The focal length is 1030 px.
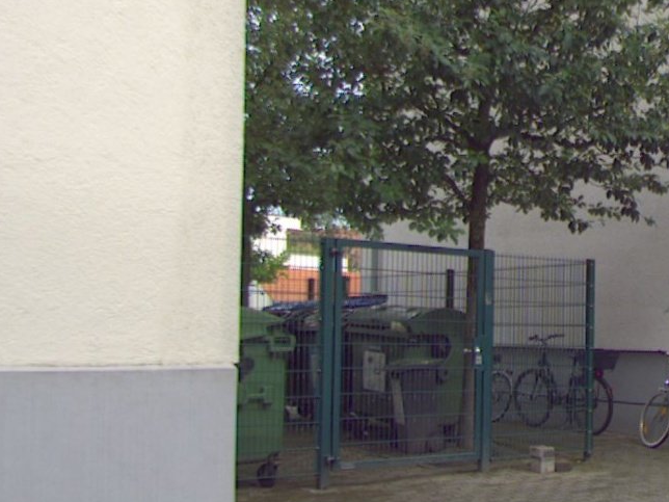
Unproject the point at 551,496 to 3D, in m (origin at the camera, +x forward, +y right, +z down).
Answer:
(7.86, 1.70, 1.85)

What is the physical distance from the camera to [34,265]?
5710mm

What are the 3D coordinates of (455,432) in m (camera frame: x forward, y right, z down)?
(10.87, 1.30, 1.86)

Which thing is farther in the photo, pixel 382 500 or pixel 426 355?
pixel 426 355

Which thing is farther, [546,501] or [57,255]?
[546,501]

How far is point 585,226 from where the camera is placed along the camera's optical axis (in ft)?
41.8

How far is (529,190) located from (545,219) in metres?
2.33

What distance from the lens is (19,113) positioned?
18.9 feet

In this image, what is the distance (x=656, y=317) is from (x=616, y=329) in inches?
26.7

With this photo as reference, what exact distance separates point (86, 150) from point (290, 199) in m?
8.93

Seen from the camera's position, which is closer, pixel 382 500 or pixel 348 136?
pixel 382 500

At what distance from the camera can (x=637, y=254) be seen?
12.0 metres

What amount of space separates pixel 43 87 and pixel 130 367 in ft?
4.78

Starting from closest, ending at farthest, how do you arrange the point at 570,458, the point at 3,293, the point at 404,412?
the point at 3,293, the point at 570,458, the point at 404,412

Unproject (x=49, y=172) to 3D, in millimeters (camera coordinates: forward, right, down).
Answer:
(5804, -1416, -375)

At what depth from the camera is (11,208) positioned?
18.7 ft

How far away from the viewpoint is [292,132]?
9.38m

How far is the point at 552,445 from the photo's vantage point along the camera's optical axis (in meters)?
10.8

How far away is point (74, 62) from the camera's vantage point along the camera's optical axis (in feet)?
19.3

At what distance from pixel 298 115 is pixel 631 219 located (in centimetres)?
473

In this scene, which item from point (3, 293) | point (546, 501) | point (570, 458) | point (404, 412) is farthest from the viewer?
point (404, 412)

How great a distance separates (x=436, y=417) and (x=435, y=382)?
72 cm

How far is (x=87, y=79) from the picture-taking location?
5.94 metres
